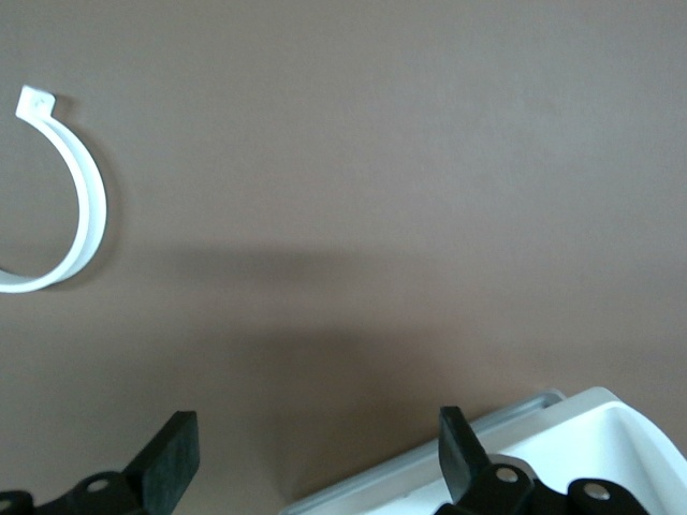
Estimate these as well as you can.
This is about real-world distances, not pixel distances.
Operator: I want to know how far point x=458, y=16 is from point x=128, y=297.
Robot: 365 mm
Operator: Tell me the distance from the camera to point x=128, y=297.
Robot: 376 mm
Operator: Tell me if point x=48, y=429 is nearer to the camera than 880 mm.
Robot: Yes
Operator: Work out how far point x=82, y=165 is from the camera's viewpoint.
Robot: 343 mm
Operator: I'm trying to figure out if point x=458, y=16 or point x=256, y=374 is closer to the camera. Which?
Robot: Point x=458, y=16
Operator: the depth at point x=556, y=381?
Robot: 360 mm
